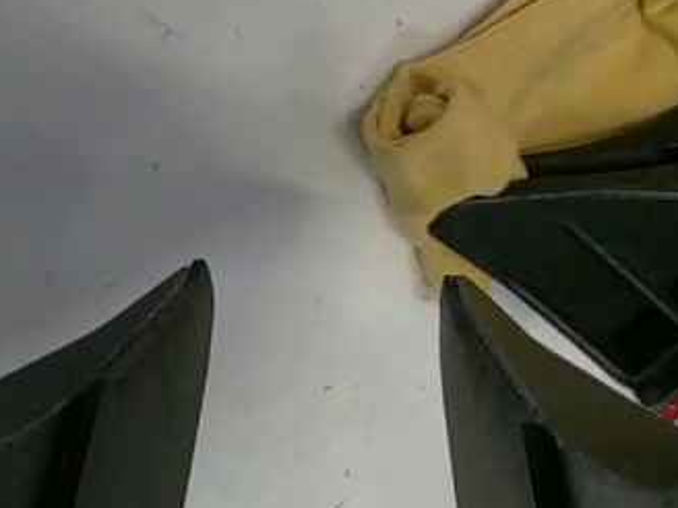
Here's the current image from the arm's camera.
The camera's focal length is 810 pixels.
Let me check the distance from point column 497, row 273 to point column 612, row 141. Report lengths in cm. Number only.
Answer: 5.0
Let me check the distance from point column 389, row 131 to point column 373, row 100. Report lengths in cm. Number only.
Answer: 1.0
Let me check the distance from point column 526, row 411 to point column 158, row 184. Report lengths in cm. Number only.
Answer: 10.6
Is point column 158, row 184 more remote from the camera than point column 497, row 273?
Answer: Nope.
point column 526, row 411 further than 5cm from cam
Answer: Yep.
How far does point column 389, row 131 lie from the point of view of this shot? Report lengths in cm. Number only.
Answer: 19.2
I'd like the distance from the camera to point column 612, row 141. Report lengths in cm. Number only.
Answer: 22.3
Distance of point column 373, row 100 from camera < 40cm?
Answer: Yep.
